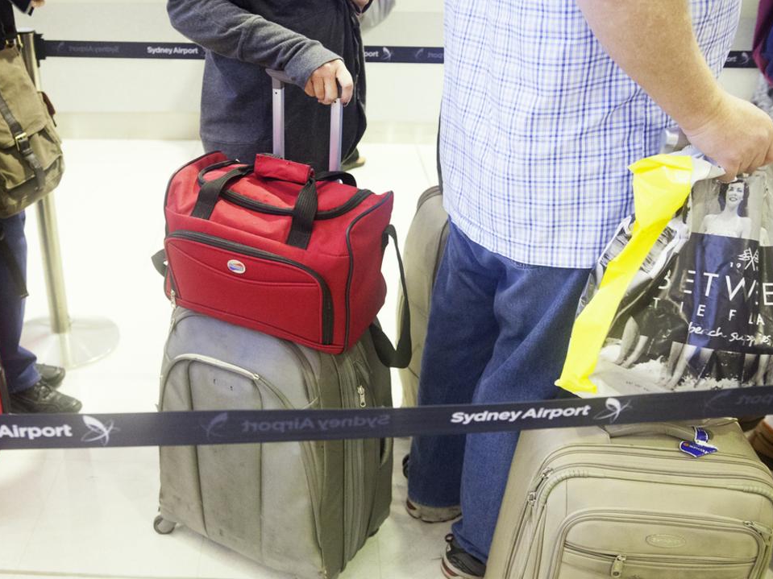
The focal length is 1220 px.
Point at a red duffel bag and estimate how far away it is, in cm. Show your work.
Position in the image: (280, 250)
Opposite edges: (167, 198), (409, 322)
Size in pixels = sqrt((409 - 167)^2 + (322 - 198)^2) = 272 px
True size ≈ 53.0 cm
Depth = focal length * true size / size in pixels = 1220 * 53.0 / 272 = 237.7 cm
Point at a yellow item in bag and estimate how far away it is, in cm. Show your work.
Position in the image: (648, 226)
Opposite edges: (567, 389), (677, 156)
Size in pixels = sqrt((677 - 567)^2 + (389 - 156)^2) = 258 px
True size ≈ 43.8 cm
Depth = focal length * true size / size in pixels = 1220 * 43.8 / 258 = 207.1 cm
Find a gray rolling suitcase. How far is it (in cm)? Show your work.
Position in the image: (421, 279)
Opposite edges: (406, 405), (434, 186)
Size in pixels = sqrt((434 - 406)^2 + (405 - 186)^2) = 221 px
True size ≈ 49.7 cm
Depth = focal length * true size / size in pixels = 1220 * 49.7 / 221 = 274.4 cm
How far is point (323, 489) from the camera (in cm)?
248.6
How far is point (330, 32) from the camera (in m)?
2.549
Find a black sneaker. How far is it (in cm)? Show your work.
Position in the image: (42, 401)
Opposite edges: (9, 399), (81, 403)
Size in pixels = sqrt((81 - 9)^2 + (403 - 399)^2) = 72 px
True size ≈ 18.1 cm
Depth = focal length * true size / size in pixels = 1220 * 18.1 / 72 = 306.7 cm
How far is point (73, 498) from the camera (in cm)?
288.1
